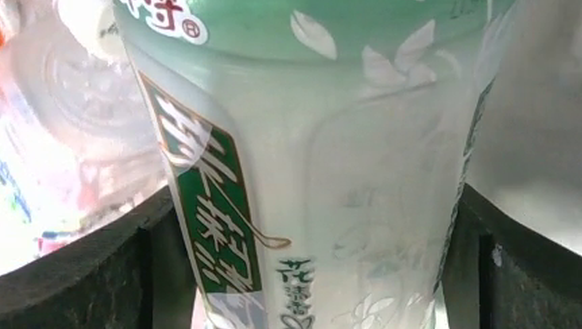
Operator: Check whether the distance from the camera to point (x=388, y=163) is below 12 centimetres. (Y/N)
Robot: Y
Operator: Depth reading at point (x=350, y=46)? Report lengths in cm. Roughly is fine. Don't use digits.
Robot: seven centimetres
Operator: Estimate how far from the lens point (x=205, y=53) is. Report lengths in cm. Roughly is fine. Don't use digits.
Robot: seven centimetres
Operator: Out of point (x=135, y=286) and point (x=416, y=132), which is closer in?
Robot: point (x=416, y=132)
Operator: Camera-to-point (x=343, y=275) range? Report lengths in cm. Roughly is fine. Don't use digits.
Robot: ten centimetres
